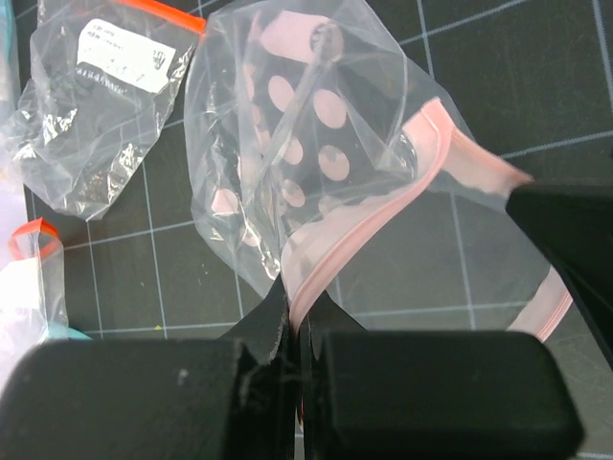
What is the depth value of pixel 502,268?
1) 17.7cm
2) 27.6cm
2

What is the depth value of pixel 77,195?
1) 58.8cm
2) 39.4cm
2

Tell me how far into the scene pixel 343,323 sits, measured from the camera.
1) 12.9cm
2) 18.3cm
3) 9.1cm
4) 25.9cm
3

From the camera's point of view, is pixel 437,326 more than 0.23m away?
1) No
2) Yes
2

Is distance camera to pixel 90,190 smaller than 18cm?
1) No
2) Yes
1

